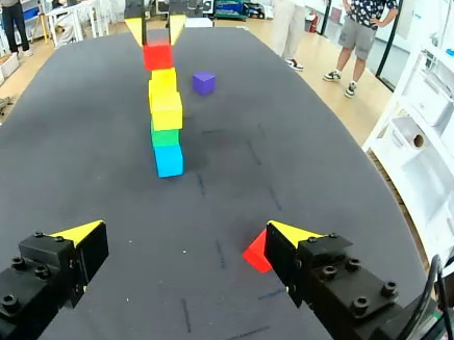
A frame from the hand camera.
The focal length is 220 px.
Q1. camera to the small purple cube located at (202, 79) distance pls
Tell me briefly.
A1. The distance from the camera to the small purple cube located at (202, 79) is 37.6 cm.

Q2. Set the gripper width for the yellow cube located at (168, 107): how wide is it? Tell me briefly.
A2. The breadth of the yellow cube located at (168, 107) is about 2.9 cm.

